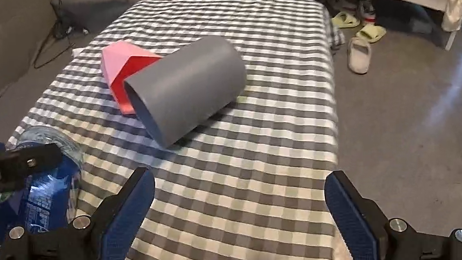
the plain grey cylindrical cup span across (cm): 6.8
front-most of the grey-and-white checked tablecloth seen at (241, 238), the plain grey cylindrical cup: grey-and-white checked tablecloth
